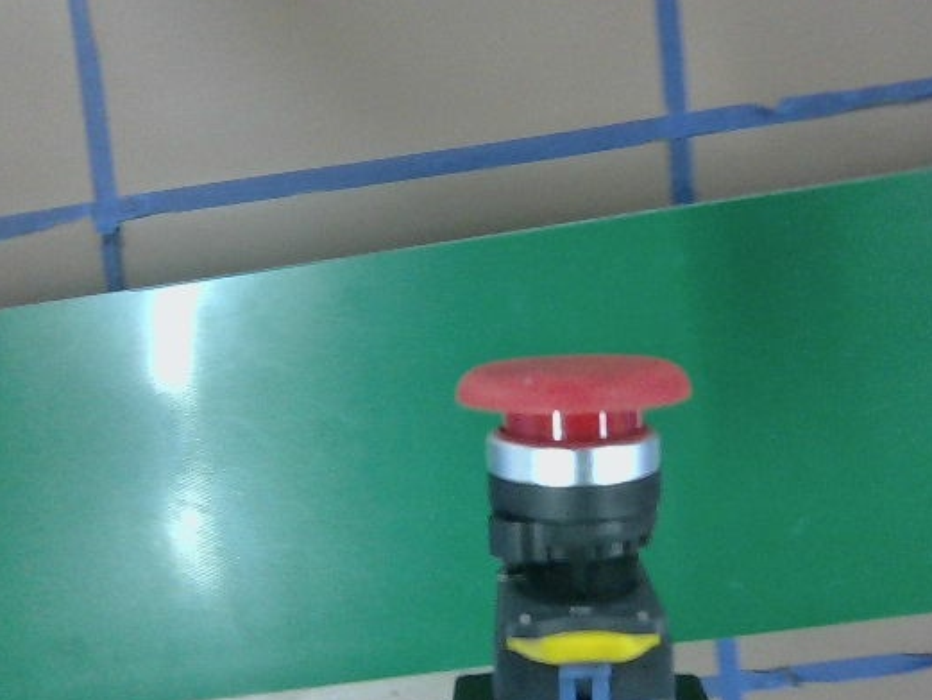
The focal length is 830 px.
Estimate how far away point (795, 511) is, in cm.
28.6
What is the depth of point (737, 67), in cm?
33.8
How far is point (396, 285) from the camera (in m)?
0.285
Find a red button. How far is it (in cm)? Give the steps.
Pixel: (553, 398)
Opposite edges: (464, 405), (689, 394)
Span in the image = √((689 − 464)² + (405 − 394)²) = 225 px
Actual span ≈ 4.0 cm
Distance from the camera = focal length × actual span / span in the image = 830 × 4.0 / 225 = 14.8 cm
